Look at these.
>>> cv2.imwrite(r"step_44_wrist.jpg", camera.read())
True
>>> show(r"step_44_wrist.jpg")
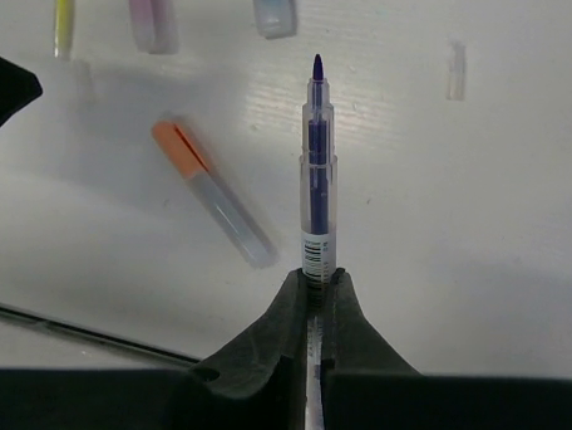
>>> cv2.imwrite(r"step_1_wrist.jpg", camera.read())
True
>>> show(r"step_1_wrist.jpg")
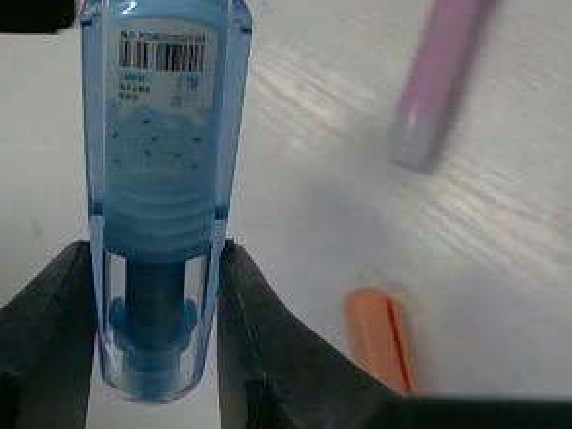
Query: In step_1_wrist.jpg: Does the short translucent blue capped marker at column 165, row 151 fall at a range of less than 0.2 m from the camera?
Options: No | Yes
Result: Yes
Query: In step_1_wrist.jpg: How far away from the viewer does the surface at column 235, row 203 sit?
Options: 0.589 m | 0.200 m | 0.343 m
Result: 0.343 m
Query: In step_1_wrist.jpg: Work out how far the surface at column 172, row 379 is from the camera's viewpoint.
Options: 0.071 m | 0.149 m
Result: 0.149 m
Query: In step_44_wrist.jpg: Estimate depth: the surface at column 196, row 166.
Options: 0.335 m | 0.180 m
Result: 0.335 m
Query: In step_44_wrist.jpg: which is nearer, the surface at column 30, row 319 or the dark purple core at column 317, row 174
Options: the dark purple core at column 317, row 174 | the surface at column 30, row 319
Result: the dark purple core at column 317, row 174
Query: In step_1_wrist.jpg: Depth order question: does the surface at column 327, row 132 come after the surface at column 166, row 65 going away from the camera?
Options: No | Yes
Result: Yes
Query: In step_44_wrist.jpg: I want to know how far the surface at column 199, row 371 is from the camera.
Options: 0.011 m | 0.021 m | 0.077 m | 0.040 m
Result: 0.077 m
